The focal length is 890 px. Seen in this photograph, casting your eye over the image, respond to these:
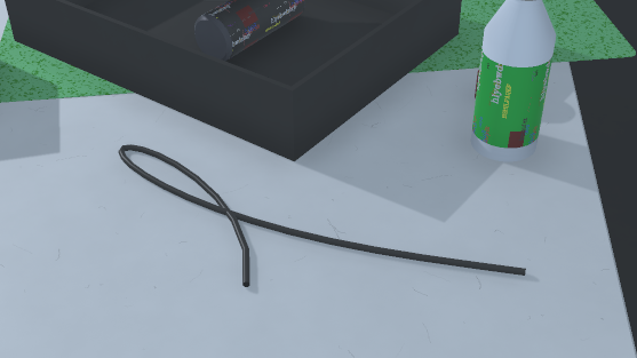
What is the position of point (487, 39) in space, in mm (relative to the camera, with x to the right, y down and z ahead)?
(143, -118, 760)

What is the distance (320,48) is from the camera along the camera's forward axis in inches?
38.39

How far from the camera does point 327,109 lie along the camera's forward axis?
0.827 meters

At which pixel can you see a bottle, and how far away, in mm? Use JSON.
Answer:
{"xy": [514, 72], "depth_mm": 757}

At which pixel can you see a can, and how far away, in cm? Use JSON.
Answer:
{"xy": [249, 17], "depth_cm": 94.3}

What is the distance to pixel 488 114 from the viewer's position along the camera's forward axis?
2.597ft

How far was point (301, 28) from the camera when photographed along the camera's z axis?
101.4cm

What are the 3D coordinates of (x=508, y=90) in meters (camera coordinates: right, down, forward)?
(0.162, -0.075, 0.768)

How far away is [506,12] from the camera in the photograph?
0.747m

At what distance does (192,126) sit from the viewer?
862 mm

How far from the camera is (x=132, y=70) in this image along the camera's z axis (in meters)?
0.894

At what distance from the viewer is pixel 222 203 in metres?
0.756
